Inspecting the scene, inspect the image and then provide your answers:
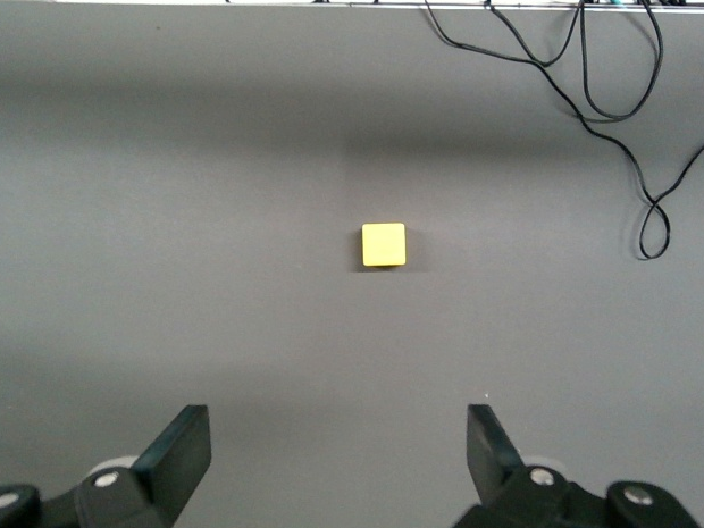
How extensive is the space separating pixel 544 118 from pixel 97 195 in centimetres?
60.5

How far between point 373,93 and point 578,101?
27.0 cm

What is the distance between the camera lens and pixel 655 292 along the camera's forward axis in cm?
56.9

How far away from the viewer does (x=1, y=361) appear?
0.603 m

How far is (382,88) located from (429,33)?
0.314ft

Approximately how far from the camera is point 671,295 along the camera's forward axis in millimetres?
568

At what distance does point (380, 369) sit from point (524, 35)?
0.479m

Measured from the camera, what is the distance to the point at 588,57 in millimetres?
568

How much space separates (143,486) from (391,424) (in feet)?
1.677

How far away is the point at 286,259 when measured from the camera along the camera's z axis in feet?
1.921

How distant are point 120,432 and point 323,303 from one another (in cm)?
32.9

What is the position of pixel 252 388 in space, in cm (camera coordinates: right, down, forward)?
(-13.4, 16.8, 59.1)

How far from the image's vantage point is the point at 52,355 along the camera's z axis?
0.600m

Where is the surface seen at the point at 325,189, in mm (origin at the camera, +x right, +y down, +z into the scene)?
(-35, -99, 582)

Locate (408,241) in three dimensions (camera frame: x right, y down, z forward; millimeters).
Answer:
(74, -30, 579)

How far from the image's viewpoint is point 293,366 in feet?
1.931

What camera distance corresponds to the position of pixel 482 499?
13.0 centimetres

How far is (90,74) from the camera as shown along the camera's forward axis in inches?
23.30
